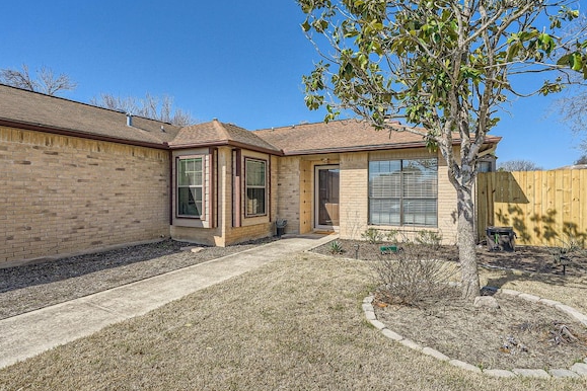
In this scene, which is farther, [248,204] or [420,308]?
[248,204]

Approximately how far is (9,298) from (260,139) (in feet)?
27.4

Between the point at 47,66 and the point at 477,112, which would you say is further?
the point at 47,66

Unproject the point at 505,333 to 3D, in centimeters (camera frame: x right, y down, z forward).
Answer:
(244, 159, 322)

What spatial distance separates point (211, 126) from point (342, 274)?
23.1 ft

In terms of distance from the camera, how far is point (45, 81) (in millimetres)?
21287

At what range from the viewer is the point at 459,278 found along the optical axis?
5250 mm

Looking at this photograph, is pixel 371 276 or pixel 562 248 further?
pixel 562 248

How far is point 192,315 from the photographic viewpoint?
3.91 metres

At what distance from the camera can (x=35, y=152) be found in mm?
7036

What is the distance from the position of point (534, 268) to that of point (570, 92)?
8512 millimetres

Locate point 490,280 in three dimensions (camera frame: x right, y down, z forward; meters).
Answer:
(3.59, 1.55, 5.13)

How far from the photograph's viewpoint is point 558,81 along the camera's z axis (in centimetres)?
418

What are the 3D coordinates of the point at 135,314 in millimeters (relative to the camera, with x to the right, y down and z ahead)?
(-2159, 1634, 4031)

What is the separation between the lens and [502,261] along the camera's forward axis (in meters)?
6.50

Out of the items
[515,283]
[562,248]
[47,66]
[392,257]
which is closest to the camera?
[515,283]

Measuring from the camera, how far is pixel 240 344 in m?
3.09

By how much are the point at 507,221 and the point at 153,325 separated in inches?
378

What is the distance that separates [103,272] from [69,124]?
13.7 feet

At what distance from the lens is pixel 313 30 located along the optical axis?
527 cm

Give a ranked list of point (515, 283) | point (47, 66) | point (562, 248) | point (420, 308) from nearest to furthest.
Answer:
point (420, 308), point (515, 283), point (562, 248), point (47, 66)

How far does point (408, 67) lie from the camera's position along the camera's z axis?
4.75 metres

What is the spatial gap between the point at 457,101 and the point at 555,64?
3.56 ft
